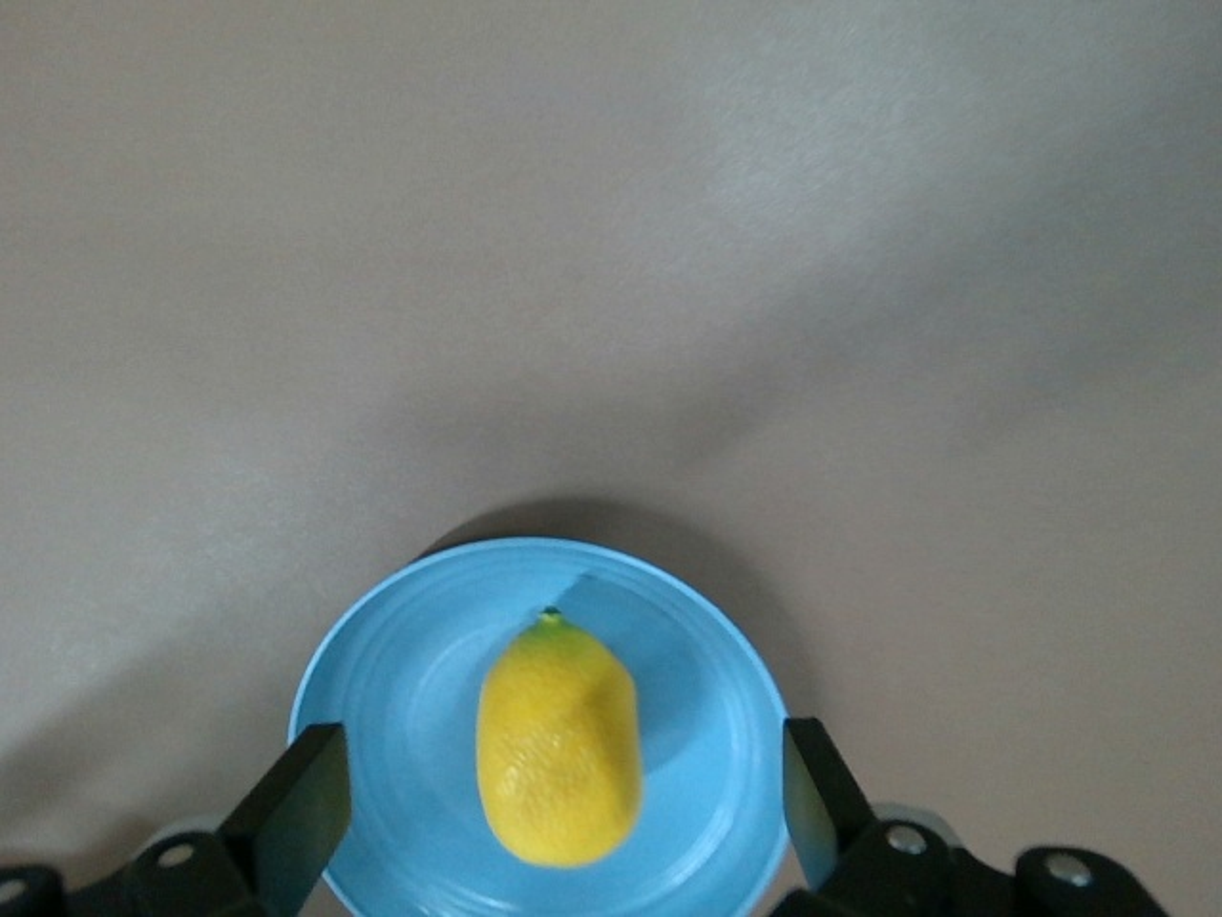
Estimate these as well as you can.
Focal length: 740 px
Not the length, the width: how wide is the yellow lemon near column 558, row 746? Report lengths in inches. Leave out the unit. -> 2.2
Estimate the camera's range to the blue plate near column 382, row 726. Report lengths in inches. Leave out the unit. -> 11.8
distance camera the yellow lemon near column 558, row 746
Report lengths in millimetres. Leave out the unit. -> 242
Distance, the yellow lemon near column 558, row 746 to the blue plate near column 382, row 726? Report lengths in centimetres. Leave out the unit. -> 9.6
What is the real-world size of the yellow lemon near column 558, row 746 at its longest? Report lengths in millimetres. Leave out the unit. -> 86
